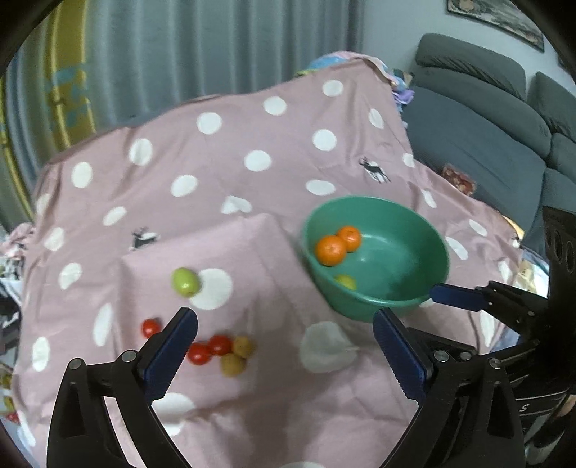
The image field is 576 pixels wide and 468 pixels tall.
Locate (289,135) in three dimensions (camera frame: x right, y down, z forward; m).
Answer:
(0.011, -0.312, 0.570)

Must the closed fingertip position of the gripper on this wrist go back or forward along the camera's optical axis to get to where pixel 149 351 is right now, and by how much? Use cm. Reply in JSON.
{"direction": "back", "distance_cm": 6.4}

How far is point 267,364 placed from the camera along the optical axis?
231 mm

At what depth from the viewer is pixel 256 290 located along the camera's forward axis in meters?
0.300

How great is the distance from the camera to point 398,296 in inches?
11.46

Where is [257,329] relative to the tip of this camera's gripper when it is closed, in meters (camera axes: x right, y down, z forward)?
(-0.035, 0.070, 0.132)

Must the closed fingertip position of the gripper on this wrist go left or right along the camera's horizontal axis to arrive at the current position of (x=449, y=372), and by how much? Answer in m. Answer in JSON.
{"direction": "right", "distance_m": 0.055}

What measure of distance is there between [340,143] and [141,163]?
0.549 m

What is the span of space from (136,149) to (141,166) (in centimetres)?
4.8

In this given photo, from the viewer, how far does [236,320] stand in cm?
27.3

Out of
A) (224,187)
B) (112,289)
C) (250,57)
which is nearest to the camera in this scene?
(112,289)

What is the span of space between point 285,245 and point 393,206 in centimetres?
19.0

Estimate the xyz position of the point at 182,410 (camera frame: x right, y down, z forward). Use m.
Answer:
(-0.118, 0.188, 0.180)

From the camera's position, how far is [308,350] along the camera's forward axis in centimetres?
23.4

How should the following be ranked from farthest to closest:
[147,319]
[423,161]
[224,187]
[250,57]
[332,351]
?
[250,57] > [423,161] > [224,187] > [147,319] > [332,351]

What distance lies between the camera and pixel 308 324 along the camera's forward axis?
248 millimetres

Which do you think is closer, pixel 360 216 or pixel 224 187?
pixel 360 216

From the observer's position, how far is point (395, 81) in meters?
0.584

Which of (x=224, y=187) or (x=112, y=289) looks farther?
(x=224, y=187)

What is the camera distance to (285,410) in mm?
173

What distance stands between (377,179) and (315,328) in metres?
0.458

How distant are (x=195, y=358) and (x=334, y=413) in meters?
0.163

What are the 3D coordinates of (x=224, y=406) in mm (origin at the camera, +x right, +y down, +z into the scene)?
(-68, 178, 192)

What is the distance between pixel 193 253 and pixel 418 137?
30.25 inches

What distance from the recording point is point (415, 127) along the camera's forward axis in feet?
1.997

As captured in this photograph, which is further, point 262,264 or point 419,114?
point 419,114

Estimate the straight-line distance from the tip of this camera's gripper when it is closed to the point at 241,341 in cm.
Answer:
13.5
